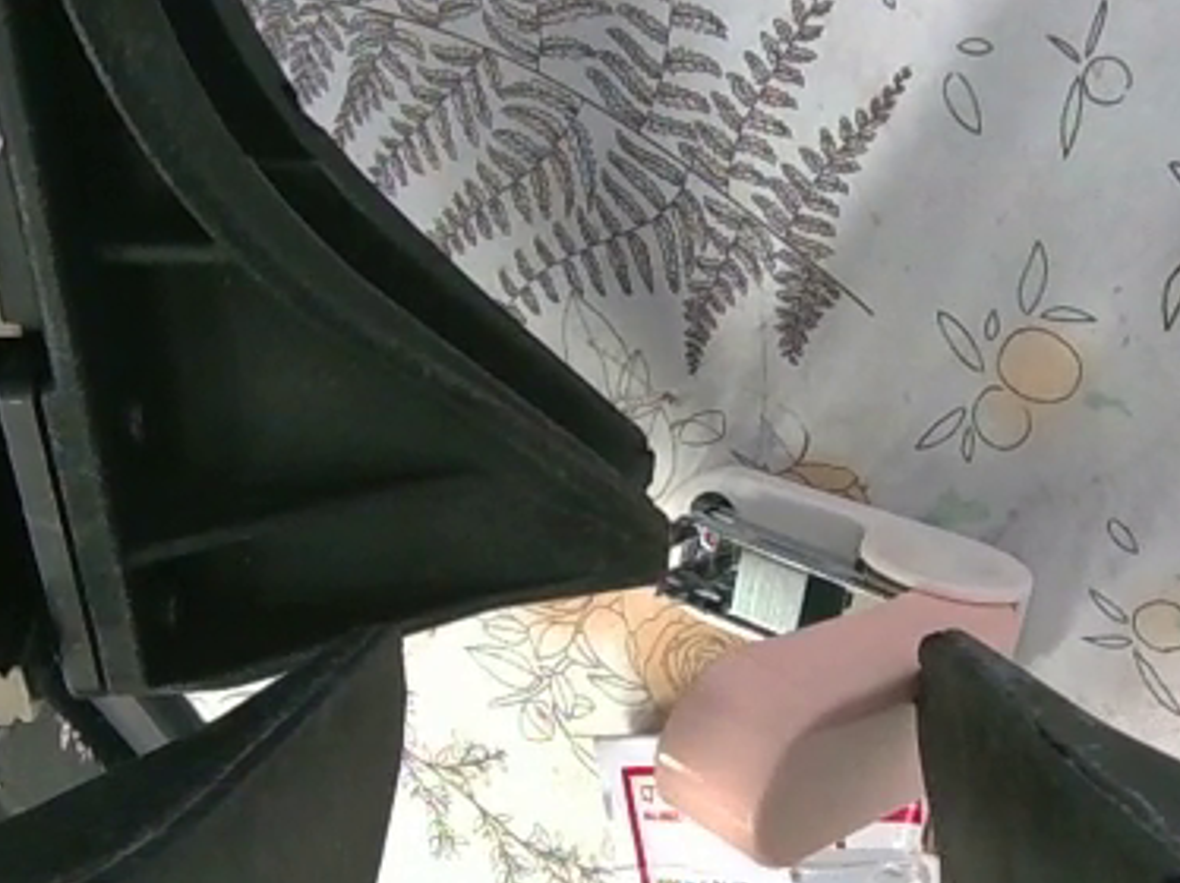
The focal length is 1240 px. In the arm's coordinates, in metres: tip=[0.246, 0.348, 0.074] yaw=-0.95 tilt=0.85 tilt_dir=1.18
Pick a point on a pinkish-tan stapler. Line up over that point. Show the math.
Pinkish-tan stapler: at (790, 748)
Spot straight below the gripper: (825, 576)
Offset right in the image: about 0.019 m (measured in the arm's xy plane; from this camera angle, the point appears left of the landing spot)
Offset up in the image: about -0.008 m
Image right, in the arm's axes = (cos(yaw), sin(yaw)) = (cos(-0.95), sin(-0.95)) = (0.582, -0.813)
Image up, in the arm's axes = (-sin(yaw), cos(yaw)) = (0.813, 0.582)
Move = offset right * image right + offset up * image up = 0.019 * (0.582, -0.813) + (-0.008) * (0.813, 0.582) = (0.005, -0.020) m
New position = tip + move = (0.246, 0.348) + (0.005, -0.020) = (0.251, 0.328) m
Length of the move = sqrt(0.005^2 + (-0.020)^2) = 0.021 m
Lined up to begin with (within 0.02 m)? 0.021 >= 0.02, so no
